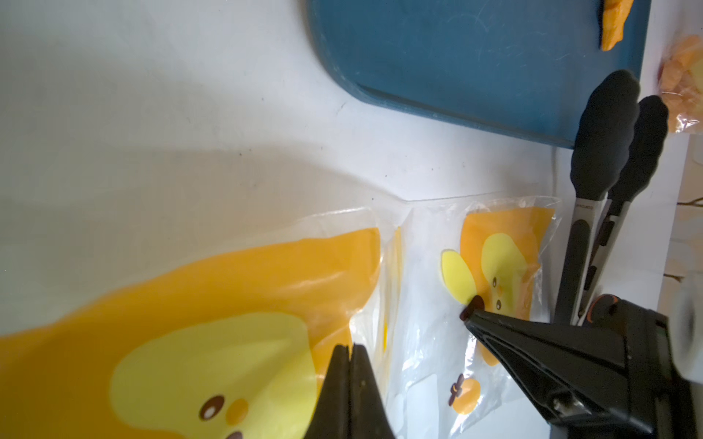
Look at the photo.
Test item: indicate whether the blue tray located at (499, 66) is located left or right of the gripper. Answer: Right.
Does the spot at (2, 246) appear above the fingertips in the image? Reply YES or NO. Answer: YES.
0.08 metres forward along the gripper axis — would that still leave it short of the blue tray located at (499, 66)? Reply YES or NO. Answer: YES.
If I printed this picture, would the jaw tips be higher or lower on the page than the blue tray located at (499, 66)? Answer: Lower.
